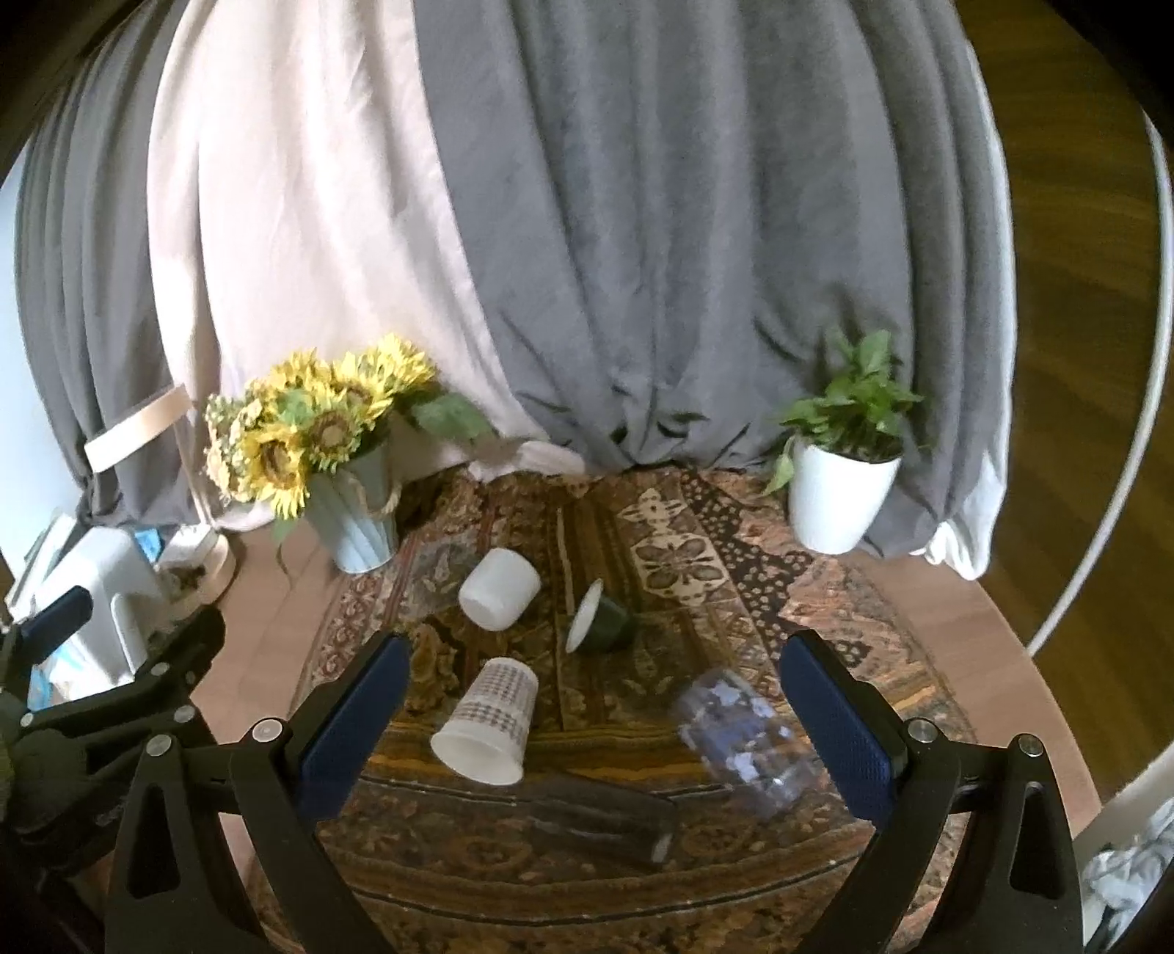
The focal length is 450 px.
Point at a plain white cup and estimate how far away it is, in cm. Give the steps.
Location: (500, 588)
Edge pixels: (472, 622), (525, 558)
Apparent size = √((525 − 472)² + (622 − 558)²) = 83 px
True size ≈ 8.5 cm
Distance from the camera = focal length × true size / apparent size = 450 × 8.5 / 83 = 46.1 cm
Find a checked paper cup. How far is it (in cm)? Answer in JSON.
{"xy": [489, 723], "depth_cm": 29.3}
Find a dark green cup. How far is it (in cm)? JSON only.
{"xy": [601, 618], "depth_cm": 38.7}
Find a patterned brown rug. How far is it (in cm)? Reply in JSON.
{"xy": [704, 558], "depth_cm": 53.3}
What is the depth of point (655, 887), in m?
0.23
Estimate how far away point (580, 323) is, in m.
0.47
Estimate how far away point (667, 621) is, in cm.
45.2
